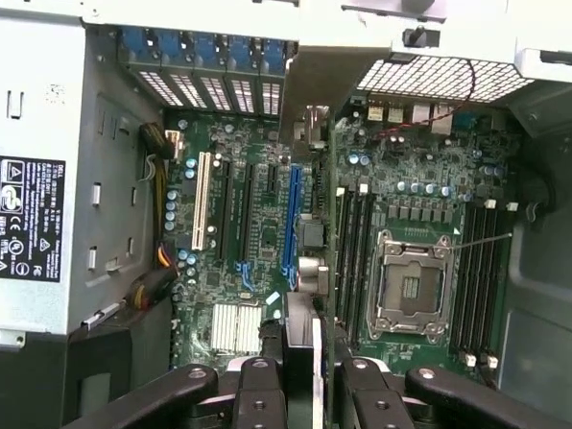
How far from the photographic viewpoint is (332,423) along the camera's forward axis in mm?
110

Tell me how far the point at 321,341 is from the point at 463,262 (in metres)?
0.27

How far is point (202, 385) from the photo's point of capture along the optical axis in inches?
3.74

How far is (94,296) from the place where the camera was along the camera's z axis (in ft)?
0.75

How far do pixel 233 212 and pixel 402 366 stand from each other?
0.21 metres

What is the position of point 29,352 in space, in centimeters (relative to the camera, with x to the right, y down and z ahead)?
(-13.7, 7.4, 19.6)

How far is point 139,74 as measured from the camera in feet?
0.83

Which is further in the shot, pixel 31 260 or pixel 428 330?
pixel 428 330

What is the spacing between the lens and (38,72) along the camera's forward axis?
7.65 inches

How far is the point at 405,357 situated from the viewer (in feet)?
1.15

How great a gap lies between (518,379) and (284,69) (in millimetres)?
323

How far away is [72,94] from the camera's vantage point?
0.20 m

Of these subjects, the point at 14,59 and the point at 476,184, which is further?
the point at 476,184

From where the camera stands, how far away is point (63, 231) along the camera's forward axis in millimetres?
196

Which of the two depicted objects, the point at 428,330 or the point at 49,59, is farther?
the point at 428,330

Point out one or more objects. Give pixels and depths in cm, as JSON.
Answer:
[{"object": "gpu", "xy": [299, 336], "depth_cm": 12.1}, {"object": "CPU socket", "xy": [410, 283], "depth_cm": 34.8}]

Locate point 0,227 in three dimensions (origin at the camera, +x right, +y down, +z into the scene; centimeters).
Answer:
(-15.0, 0.7, 19.4)

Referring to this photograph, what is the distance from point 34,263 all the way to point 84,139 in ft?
0.23
